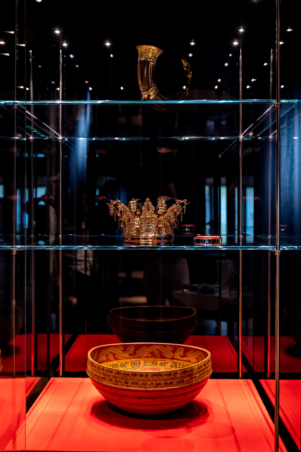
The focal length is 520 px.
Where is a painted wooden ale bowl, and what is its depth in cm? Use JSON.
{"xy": [148, 375], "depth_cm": 125.5}
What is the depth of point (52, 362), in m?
1.526
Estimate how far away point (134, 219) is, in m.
1.375
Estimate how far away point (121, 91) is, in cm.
150.5
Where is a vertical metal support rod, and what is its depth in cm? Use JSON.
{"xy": [240, 218], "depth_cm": 153.0}
